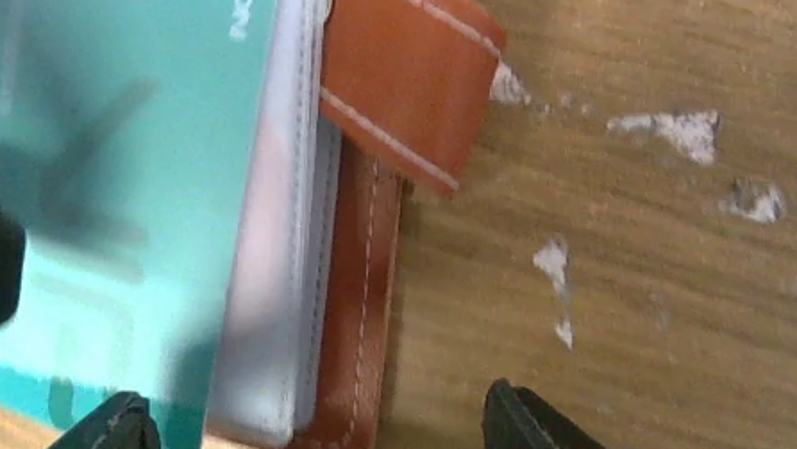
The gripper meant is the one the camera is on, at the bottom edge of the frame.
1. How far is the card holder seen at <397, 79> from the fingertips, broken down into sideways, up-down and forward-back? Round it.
Shift 1 centimetre to the right, 5 centimetres up and 1 centimetre forward.
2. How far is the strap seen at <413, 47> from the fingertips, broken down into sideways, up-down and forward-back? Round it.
Shift 1 centimetre to the right, 5 centimetres up and 1 centimetre forward.
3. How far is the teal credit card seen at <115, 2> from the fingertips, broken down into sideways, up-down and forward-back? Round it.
Shift 3 centimetres to the left, 5 centimetres up and 3 centimetres forward.
